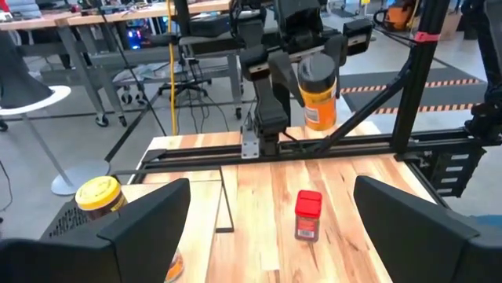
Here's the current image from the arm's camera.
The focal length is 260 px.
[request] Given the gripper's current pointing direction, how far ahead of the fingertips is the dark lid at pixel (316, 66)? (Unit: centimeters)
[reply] ~22.1 cm.
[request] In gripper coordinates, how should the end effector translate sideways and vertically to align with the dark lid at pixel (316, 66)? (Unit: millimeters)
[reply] 65 mm right, 39 mm up.
